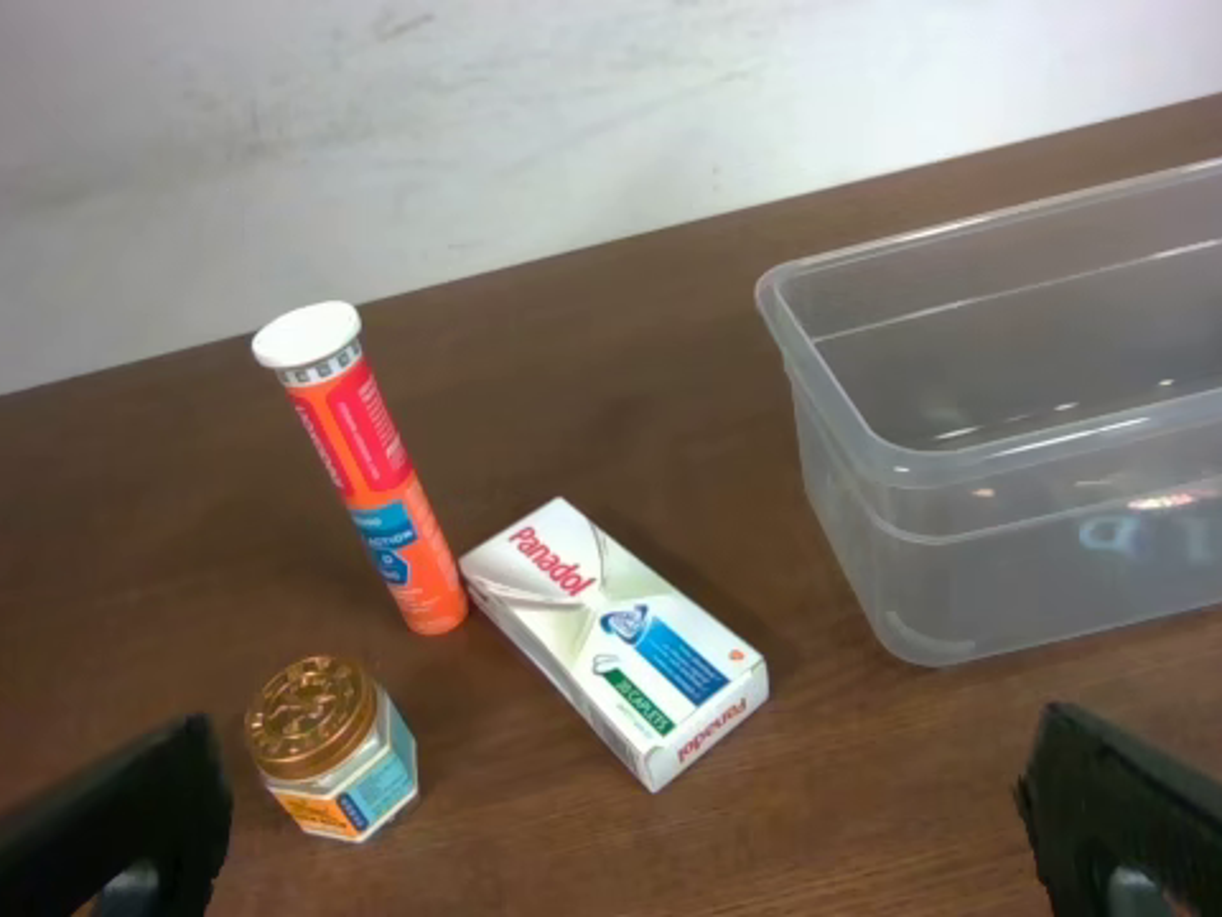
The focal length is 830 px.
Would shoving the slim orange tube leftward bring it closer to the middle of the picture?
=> no
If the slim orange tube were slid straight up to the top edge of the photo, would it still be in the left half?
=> yes
